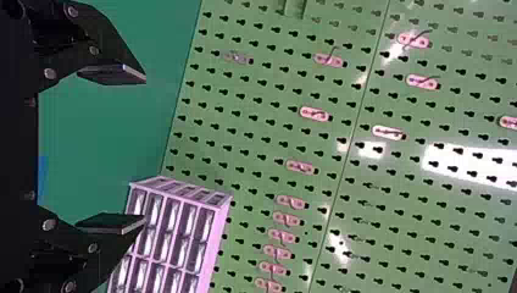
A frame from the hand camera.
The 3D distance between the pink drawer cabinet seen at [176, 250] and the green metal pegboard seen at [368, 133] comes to 0.572 m.
